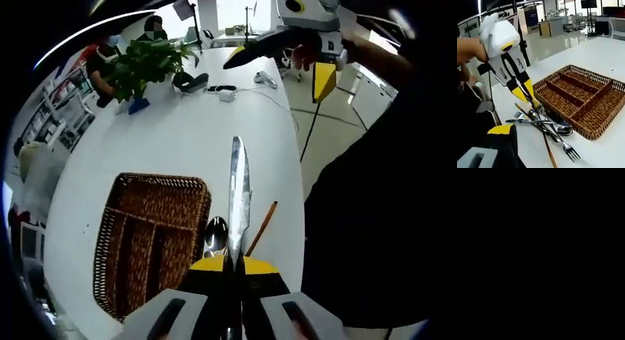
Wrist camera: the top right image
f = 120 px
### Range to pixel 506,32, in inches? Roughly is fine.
approximately 8 inches

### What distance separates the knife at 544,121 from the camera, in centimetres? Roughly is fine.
approximately 40 centimetres

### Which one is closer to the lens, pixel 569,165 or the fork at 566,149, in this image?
pixel 569,165

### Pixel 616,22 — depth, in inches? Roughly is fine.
approximately 65 inches

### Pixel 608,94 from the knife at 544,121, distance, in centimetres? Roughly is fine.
approximately 27 centimetres

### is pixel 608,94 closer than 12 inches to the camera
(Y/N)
N

